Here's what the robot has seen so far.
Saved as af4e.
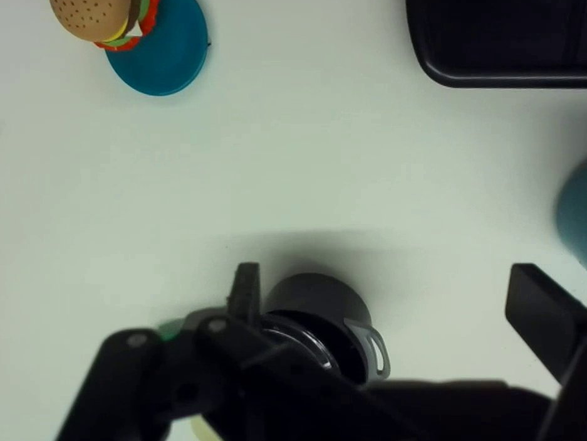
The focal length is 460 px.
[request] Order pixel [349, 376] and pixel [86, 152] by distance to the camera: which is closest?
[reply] Pixel [349, 376].
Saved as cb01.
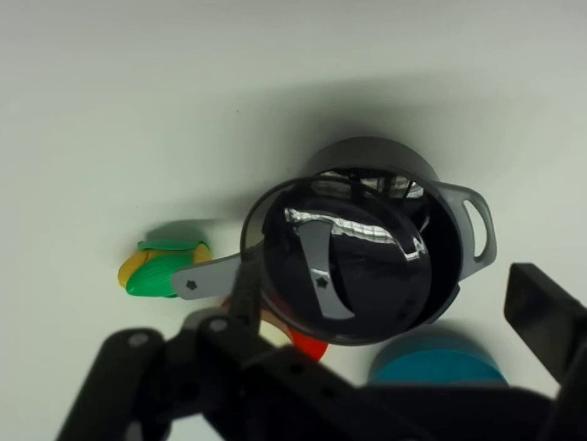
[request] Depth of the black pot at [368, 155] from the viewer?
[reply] 0.265 m.
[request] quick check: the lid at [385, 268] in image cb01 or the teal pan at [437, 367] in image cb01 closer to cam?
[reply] The lid.
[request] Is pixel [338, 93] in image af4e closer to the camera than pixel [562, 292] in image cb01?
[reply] No.
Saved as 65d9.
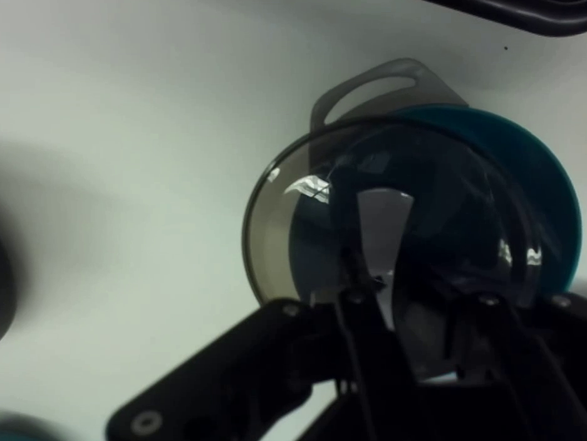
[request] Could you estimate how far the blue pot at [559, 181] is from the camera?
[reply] 0.170 m.
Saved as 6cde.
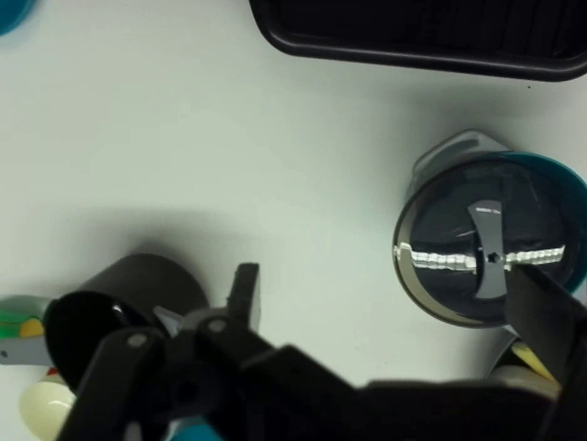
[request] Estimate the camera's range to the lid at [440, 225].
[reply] 0.290 m.
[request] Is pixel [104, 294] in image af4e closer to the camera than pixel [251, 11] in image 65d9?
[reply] No.
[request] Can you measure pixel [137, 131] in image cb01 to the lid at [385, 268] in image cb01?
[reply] 0.210 m.
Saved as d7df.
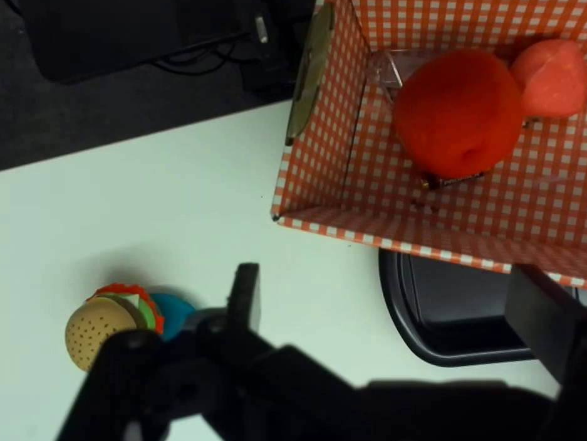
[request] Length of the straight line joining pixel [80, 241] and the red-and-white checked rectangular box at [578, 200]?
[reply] 0.429 m.
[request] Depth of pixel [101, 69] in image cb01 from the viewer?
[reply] 0.328 m.
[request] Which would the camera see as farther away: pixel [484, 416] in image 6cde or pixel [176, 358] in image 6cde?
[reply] Pixel [176, 358] in image 6cde.
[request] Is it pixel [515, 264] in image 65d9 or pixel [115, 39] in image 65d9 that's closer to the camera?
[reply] Pixel [515, 264] in image 65d9.
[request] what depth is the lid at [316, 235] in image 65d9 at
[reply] 0.175 m.
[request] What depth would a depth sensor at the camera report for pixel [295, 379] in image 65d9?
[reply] 0.122 m.
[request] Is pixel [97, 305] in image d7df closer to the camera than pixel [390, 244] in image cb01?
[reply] No.
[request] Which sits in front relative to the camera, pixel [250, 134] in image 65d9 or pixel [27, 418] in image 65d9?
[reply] Pixel [250, 134] in image 65d9.
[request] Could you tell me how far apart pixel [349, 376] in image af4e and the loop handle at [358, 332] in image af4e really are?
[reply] 0.039 m.
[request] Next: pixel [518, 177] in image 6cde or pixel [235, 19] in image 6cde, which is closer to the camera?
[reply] Pixel [518, 177] in image 6cde.
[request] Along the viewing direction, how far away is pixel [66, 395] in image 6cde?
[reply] 0.440 m.
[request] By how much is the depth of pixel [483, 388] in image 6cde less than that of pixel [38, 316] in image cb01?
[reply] 0.324 m.
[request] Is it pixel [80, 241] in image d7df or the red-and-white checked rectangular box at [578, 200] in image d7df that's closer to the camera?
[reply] The red-and-white checked rectangular box at [578, 200] in image d7df.
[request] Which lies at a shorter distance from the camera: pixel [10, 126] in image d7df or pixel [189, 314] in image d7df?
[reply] Pixel [189, 314] in image d7df.
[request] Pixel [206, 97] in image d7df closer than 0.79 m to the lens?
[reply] No.
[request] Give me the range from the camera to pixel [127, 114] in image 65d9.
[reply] 0.264 m.
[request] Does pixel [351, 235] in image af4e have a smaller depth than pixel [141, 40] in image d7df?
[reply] No.
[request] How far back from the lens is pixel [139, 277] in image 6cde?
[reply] 0.358 m.
